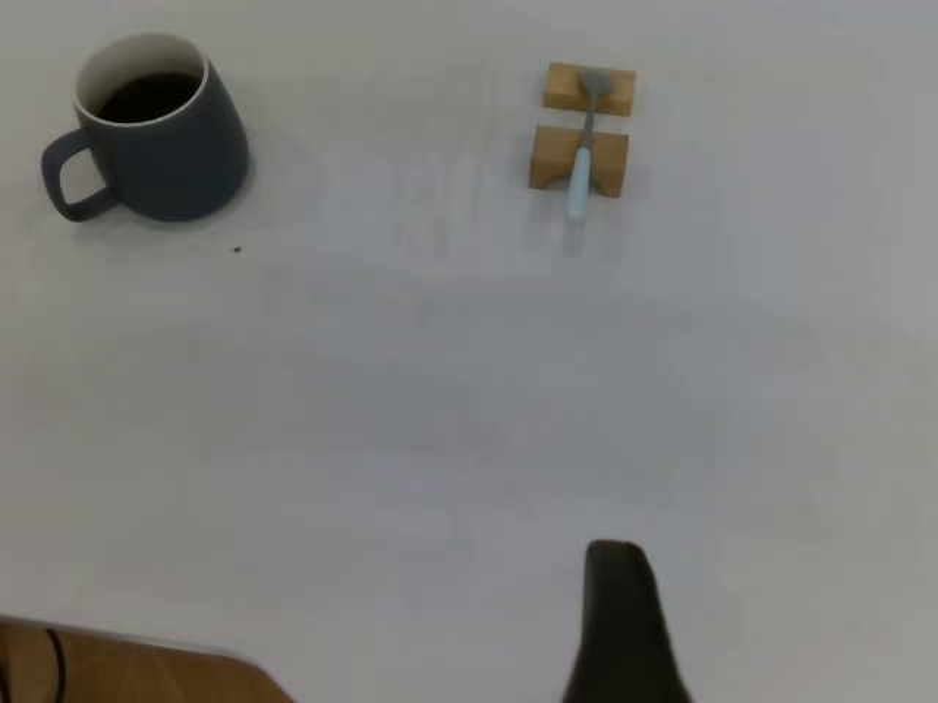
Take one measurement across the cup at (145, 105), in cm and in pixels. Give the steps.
True size ≈ 10.7 cm
Opposite edges: (145, 35), (145, 214)
Apparent size = 214 − 35 = 179 px
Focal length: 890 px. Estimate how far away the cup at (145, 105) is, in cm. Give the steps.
Depth = focal length × true size ÷ apparent size = 890 × 10.7 ÷ 179 = 53.2 cm
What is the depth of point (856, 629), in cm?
45.5
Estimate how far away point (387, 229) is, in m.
0.576
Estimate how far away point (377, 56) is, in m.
0.651
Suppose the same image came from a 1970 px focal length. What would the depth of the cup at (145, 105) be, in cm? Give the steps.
Depth = focal length × true size ÷ apparent size = 1970 × 10.7 ÷ 179 = 117.8 cm
